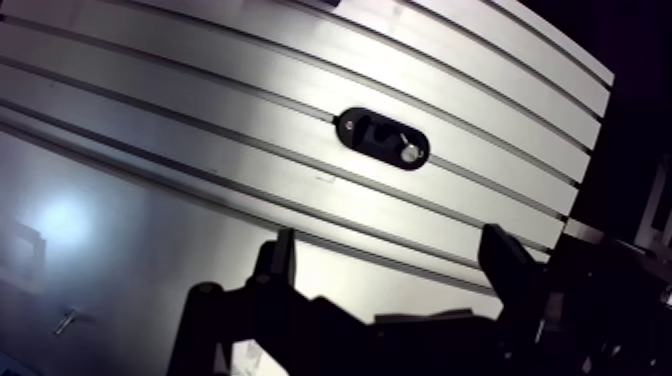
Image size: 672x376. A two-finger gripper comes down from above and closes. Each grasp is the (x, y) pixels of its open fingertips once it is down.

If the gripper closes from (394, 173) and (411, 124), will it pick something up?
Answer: Yes

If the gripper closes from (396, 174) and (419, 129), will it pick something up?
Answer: Yes

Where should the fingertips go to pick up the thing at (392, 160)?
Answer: [[394, 176], [417, 124]]

